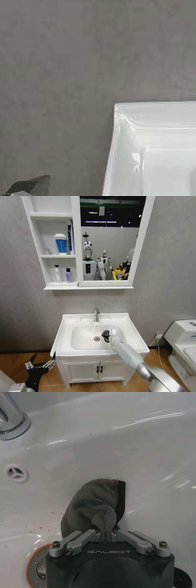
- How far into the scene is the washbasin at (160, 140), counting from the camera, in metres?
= 0.728
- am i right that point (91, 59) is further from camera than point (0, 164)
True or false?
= False
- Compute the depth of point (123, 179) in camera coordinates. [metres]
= 0.586
